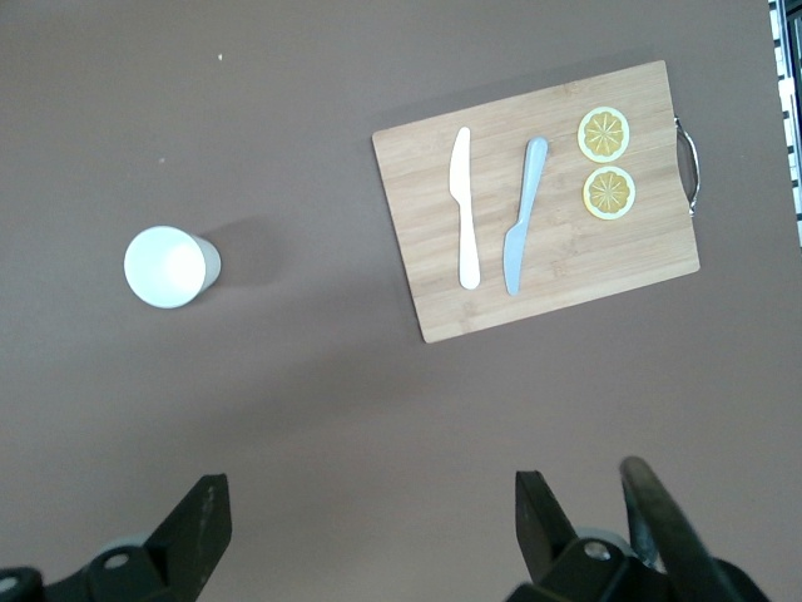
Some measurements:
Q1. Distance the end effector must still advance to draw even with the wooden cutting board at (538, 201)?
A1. 384mm

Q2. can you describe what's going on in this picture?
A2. it's a view looking down at a plain grey-brown surface with a wooden cutting board holding a white knife, a light blue knife and a pair of lemon slices. a white cup sits off to the left, and black gripper parts show along the bottom edge.

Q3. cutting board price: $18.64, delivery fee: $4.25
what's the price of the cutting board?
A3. the cutting board costs $18.64.

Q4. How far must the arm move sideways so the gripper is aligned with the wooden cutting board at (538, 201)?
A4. right: 162mm

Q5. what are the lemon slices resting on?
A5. the lemon slices are resting on a wooden cutting board.

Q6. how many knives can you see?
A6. two knives

